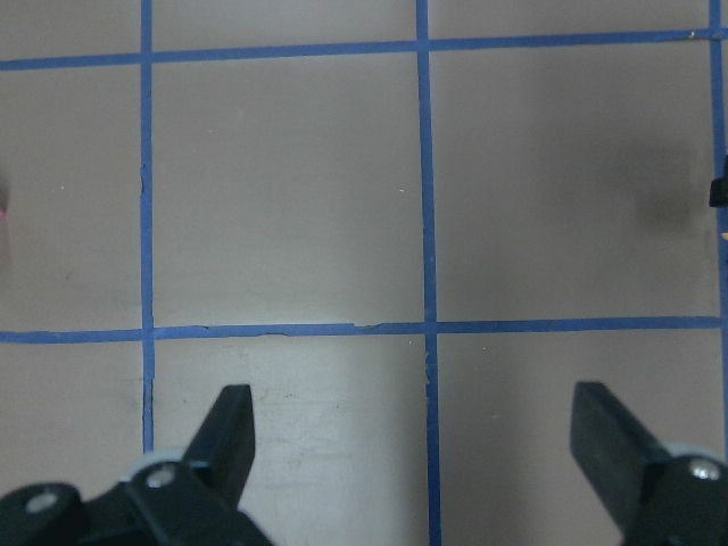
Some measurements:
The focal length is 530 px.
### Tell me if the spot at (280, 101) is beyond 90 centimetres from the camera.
nope

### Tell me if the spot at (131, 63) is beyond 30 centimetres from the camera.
yep

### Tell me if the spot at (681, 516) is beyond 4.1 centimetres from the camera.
yep

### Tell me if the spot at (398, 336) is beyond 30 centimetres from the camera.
yep

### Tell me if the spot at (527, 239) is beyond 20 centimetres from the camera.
yep

